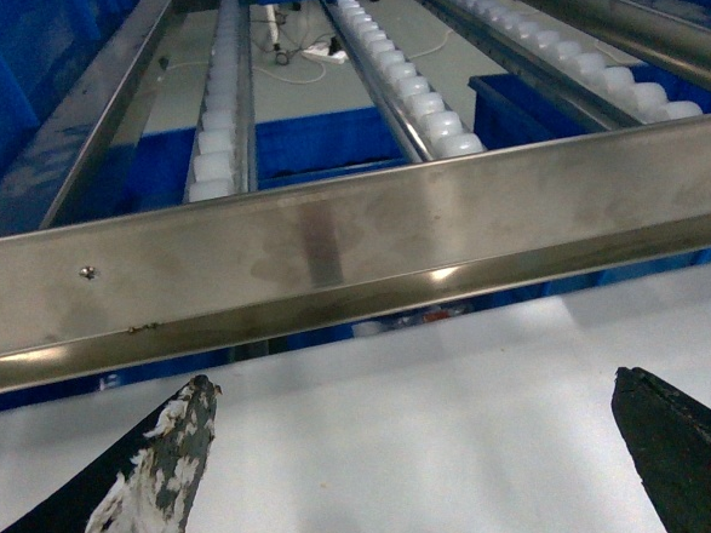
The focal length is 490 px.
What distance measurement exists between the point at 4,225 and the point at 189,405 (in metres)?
0.192

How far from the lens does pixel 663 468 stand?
8.4cm

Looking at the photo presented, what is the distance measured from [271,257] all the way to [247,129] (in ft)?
0.584

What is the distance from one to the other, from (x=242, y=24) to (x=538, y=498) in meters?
0.607

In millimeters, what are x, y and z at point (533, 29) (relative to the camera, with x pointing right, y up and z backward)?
(175, 233, -479)

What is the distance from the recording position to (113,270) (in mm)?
230

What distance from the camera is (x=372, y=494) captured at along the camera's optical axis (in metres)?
0.300

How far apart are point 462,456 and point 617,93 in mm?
285

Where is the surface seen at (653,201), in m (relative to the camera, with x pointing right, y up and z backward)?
(0.168, 0.037, -0.269)

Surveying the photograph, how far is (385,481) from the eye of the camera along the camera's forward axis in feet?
0.998

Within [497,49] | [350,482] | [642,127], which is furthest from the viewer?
[497,49]

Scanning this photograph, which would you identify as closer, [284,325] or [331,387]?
[284,325]

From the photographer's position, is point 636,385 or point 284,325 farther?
point 284,325

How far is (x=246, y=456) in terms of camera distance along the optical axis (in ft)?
1.054

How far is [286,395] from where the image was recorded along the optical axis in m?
0.349

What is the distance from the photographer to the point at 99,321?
0.812 feet

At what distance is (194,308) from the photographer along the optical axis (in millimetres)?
253

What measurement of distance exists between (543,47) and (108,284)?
41.7 cm

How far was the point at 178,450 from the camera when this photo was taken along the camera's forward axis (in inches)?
3.27

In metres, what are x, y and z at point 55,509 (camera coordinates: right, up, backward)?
(-0.040, -0.032, -0.066)

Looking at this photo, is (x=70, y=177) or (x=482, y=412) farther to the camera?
(x=482, y=412)

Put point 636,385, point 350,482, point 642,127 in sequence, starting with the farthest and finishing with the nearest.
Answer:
point 350,482 > point 642,127 > point 636,385

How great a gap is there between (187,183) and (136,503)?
24.8 centimetres
